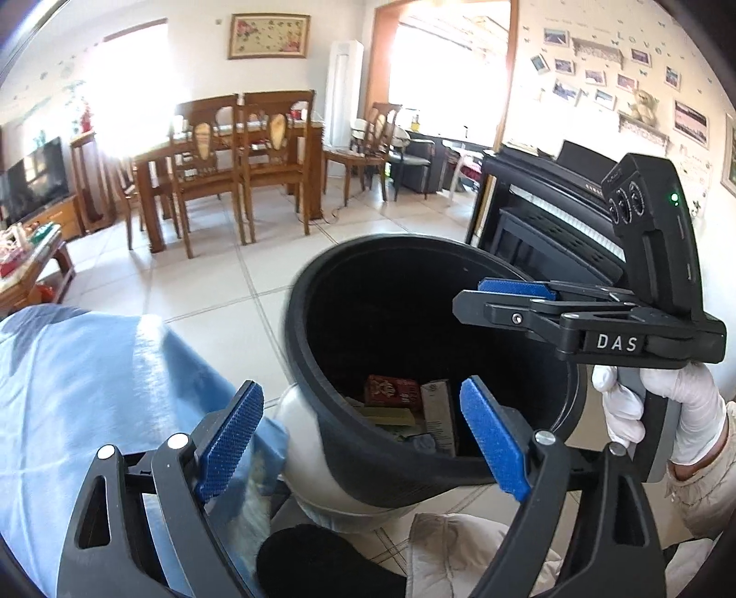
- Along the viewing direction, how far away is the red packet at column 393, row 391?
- 17.8 inches
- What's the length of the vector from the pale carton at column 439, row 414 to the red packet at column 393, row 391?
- 3.5 inches
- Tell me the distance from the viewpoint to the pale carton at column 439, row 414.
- 15.6 inches
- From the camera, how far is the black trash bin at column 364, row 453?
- 5.8 inches
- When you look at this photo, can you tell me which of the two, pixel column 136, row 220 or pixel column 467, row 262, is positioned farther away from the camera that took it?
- pixel column 136, row 220
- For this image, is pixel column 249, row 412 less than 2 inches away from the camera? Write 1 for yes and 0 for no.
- 0
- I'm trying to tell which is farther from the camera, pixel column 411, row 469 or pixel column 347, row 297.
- pixel column 347, row 297
